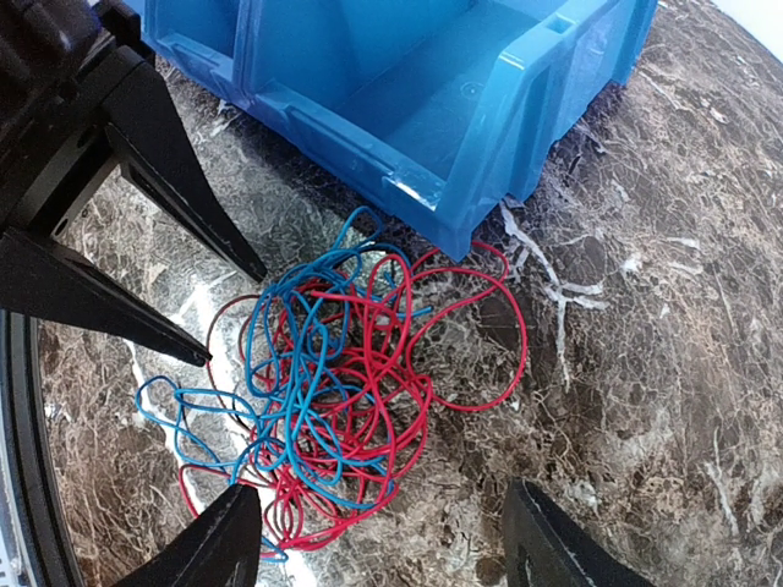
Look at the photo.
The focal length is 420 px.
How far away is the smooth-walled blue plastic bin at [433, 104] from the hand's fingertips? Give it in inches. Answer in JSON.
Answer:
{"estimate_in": 9.2}
